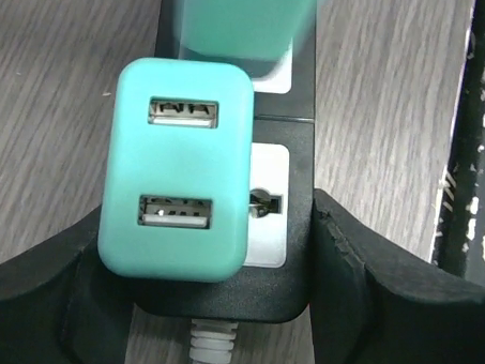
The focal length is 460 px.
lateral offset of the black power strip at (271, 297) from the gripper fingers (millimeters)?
It comes to 14 mm right.

